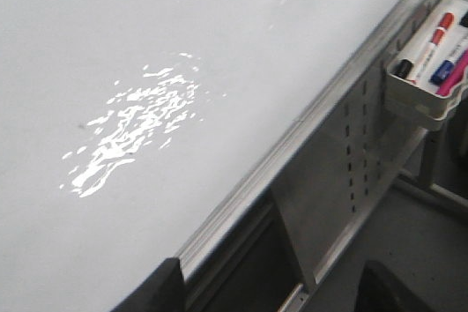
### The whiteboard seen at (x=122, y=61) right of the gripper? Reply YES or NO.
NO.

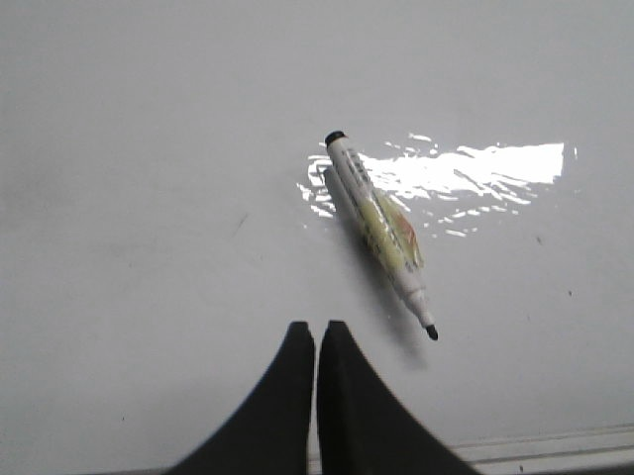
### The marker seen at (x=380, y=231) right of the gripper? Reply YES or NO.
YES.

